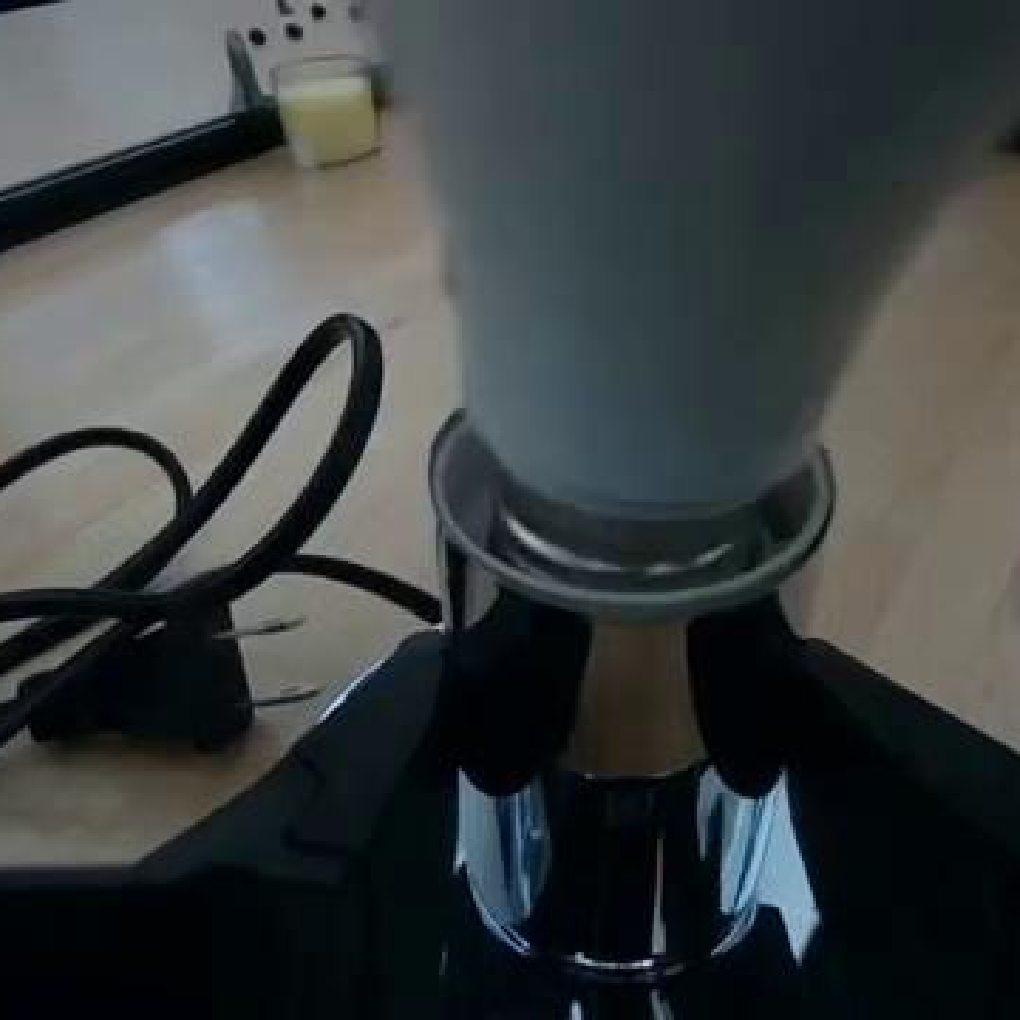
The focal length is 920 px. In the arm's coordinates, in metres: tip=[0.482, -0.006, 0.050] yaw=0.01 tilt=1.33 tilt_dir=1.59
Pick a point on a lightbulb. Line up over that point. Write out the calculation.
Lightbulb: pixel (630, 256)
Where the gripper would land: (607, 928)
Error right in the picture ≈ -0.002 m
Error up in the picture ≈ -0.017 m, after correcting for the viewing angle (in raw pixels, the point is above the landing spot)
Picture right, in the arm's axes = (cos(yaw), sin(yaw)) = (cos(0.01), sin(0.01)) = (1.000, 0.010)
Picture up, in the arm's axes = (-sin(yaw), cos(yaw)) = (-0.010, 1.000)
Move = error right × picture right + error up × picture up = -0.002 × (1.000, 0.010) + (-0.017) × (-0.010, 1.000) = (-0.002, -0.017) m
Goal = tip + move = (0.482, -0.006) + (-0.002, -0.017) = (0.480, -0.023) m
Distance to move = √((-0.002)² + (-0.017)²) = 0.017 m
Lined up before the move (within 0.02 m)? 0.017 < 0.02, so yes
